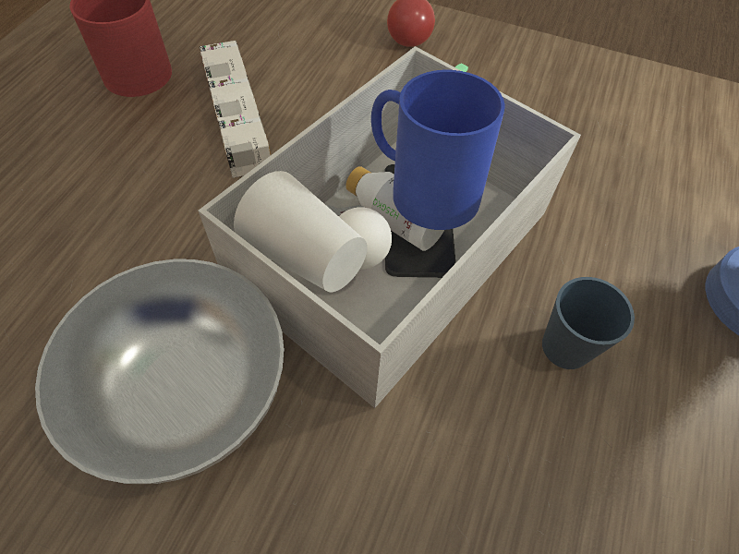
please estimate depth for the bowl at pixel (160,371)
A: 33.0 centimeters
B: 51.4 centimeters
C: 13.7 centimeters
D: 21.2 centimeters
B
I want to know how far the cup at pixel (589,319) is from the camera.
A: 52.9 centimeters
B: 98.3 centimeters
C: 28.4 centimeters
A
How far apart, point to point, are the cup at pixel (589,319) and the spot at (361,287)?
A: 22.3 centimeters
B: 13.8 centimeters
A
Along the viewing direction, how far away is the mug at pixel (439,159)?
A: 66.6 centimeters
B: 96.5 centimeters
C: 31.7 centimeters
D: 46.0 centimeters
D
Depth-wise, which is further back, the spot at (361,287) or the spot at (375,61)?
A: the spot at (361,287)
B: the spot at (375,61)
B
